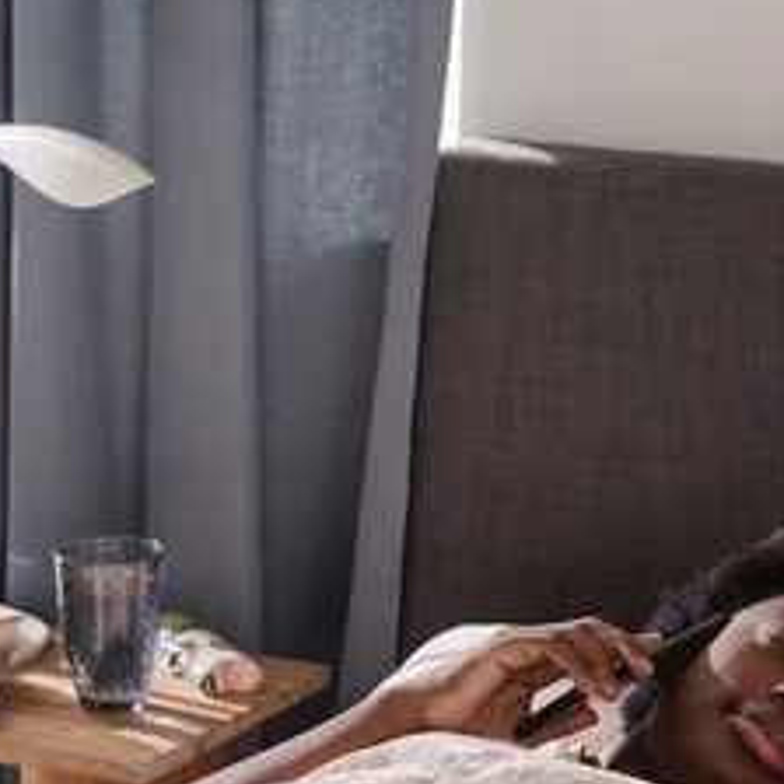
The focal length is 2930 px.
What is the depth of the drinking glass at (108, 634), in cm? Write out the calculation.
Endpoints: (108, 537), (108, 712)
Real size ≈ 15.2 cm
Apparent size = 712 − 537 = 175 px
Depth = focal length × real size / apparent size = 2930 × 15.2 / 175 = 254.5 cm
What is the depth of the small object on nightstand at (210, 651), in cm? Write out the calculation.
Endpoints: (159, 632), (258, 690)
Real size ≈ 10.5 cm
Apparent size = √((258 − 159)² + (690 − 632)²) = 115 px
Depth = focal length × real size / apparent size = 2930 × 10.5 / 115 = 267.5 cm
